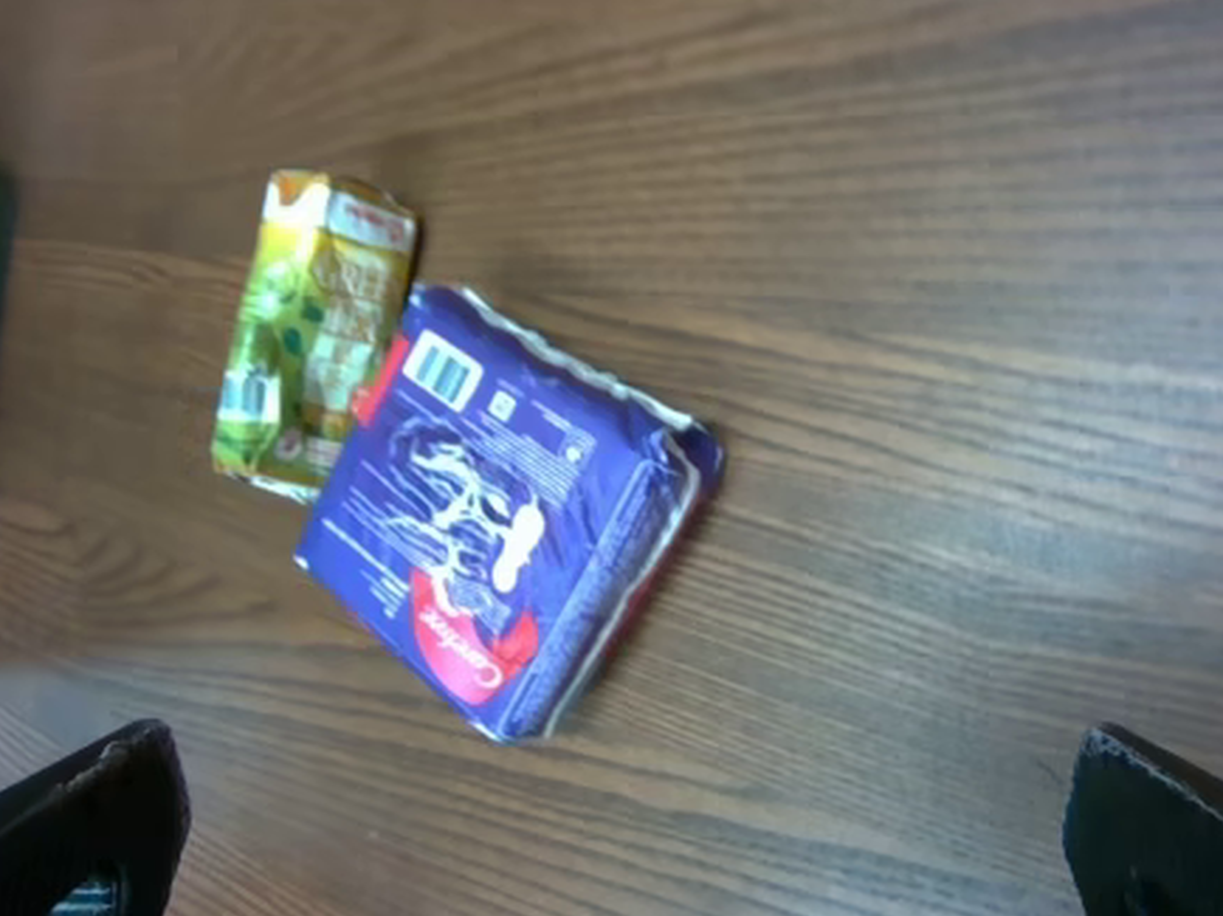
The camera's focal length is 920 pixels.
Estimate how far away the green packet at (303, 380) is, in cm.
39.2
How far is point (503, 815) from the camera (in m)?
0.369
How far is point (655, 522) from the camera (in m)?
0.307
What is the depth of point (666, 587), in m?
0.346
